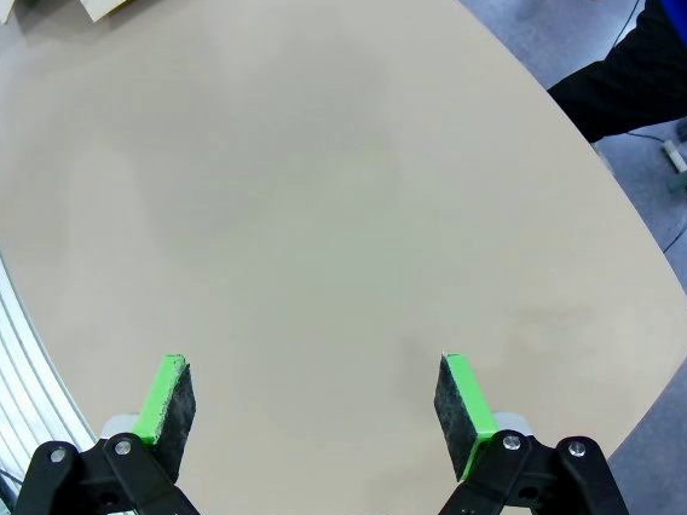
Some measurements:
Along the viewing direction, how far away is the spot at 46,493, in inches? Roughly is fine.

3 inches

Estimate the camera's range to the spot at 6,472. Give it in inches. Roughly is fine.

13 inches

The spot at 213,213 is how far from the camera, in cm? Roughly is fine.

39 centimetres

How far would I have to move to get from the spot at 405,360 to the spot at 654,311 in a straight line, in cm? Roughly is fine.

30 centimetres

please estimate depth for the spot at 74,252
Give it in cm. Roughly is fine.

38 centimetres

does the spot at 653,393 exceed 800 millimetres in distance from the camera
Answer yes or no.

no

